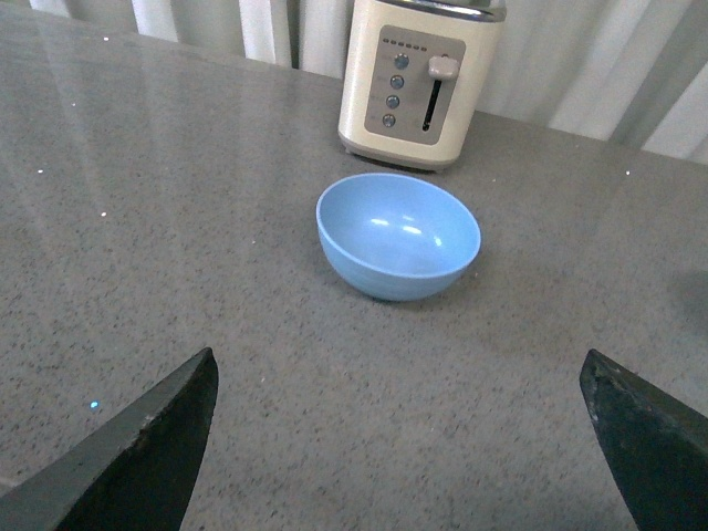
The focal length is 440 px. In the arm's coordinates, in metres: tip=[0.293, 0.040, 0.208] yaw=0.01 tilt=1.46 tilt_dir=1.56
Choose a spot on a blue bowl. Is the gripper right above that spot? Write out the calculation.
Blue bowl: pixel (399, 238)
Where the gripper would land: below the picture
Gap right in the picture ~ 0.064 m
Gap up in the picture ~ 0.292 m
Picture right, in the arm's axes = (cos(yaw), sin(yaw)) = (cos(0.01), sin(0.01)) = (1.000, 0.010)
Picture up, in the arm's axes = (-sin(yaw), cos(yaw)) = (-0.010, 1.000)
Move = gap right * picture right + gap up * picture up = 0.064 * (1.000, 0.010) + 0.292 * (-0.010, 1.000) = (0.061, 0.293) m
Goal = tip + move = (0.293, 0.040) + (0.061, 0.293) = (0.354, 0.333) m
Length of the move = sqrt(0.061**2 + 0.293**2) = 0.299 m
Lined up (within 0.02 m)? 0.299 >= 0.02, so no
